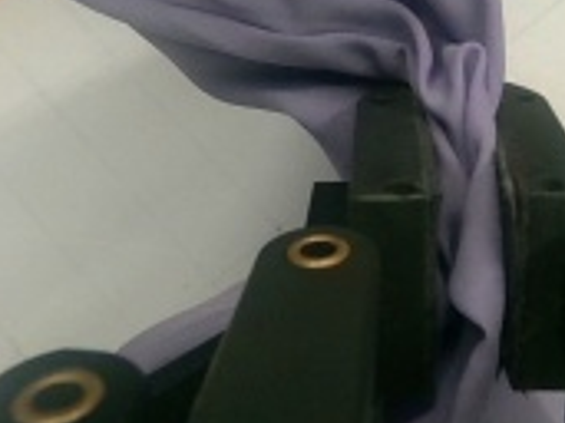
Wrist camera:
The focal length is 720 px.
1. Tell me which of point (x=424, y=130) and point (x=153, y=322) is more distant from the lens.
point (x=153, y=322)
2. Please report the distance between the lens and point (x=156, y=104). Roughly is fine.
11 inches
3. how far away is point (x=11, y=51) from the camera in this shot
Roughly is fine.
12 inches
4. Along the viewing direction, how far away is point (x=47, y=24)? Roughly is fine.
12 inches
